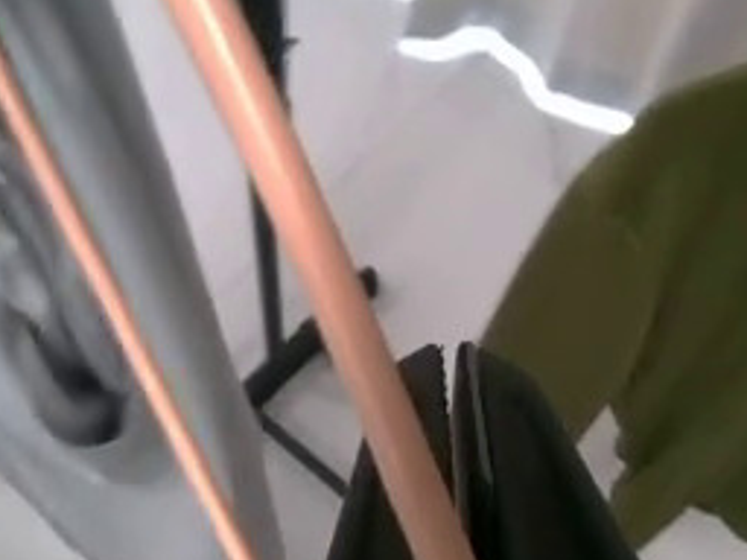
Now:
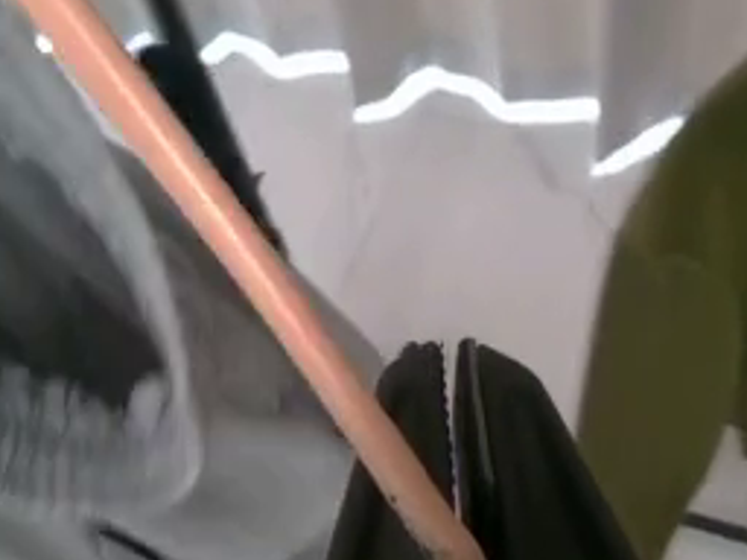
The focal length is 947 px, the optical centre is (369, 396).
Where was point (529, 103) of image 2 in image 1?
[568, 98]
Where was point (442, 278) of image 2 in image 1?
[422, 223]
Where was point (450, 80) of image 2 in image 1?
[502, 48]
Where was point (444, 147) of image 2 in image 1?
[476, 105]
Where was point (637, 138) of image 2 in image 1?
hidden
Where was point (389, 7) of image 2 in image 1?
out of view
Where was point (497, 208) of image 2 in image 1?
[499, 181]
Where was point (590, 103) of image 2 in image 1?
[622, 121]
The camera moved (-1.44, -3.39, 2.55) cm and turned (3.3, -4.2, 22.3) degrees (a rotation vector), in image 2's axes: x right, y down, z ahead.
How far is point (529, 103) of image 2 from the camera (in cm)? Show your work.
In image 1: (568, 98)
Lens distortion: small
Corrected for the turn = (568, 98) rotated by (-3.3, 4.2, -22.3) degrees = (518, 86)
Parallax in y = 86 - 103 = -17 px
Pixels from centre = 86 - 396 = -310 px
Depth = (focal length × move down - pixels from centre × move ahead) / parallax = (947 × (-3.39) - (-310) × 2.55) / (-17) = (-3210.33 - (-790.5)) / (-17) = -2419.83 / (-17) = 142.3 cm
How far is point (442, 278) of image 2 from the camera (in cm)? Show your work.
In image 1: (422, 223)
Lens distortion: small
Corrected for the turn = (422, 223) rotated by (-3.3, 4.2, -22.3) degrees = (430, 257)
Parallax in y = 257 - 278 = -21 px
Pixels from centre = 257 - 396 = -139 px
Depth = (focal length × move down - pixels from centre × move ahead) / parallax = (947 × (-3.39) - (-139) × 2.55) / (-21) = (-3210.33 - (-354.45)) / (-21) = -2855.88 / (-21) = 136.0 cm
